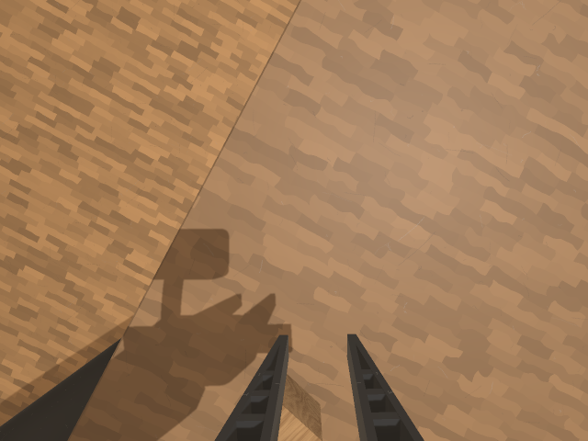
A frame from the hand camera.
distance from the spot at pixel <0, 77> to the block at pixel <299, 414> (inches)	45.2
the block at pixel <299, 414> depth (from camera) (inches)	10.5
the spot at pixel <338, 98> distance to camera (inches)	11.4
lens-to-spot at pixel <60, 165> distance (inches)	37.1
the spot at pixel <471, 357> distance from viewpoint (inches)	11.7
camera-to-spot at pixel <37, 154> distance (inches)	37.1
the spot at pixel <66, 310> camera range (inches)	37.9
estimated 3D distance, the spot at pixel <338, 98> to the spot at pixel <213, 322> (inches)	9.0
